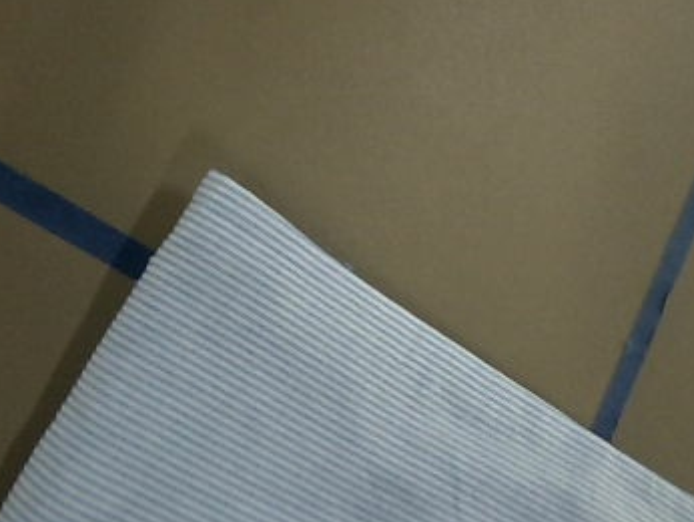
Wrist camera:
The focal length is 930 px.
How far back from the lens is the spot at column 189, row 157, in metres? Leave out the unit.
0.271

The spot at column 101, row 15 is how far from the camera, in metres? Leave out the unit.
0.260

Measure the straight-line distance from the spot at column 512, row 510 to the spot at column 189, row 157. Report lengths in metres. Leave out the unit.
0.156

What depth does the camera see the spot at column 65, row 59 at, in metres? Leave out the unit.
0.256

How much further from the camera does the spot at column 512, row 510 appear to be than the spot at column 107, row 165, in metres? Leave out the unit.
0.051

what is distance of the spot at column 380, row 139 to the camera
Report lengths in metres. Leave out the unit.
0.294

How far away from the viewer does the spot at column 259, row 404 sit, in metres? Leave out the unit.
0.274

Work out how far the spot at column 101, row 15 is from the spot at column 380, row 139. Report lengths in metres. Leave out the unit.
0.093

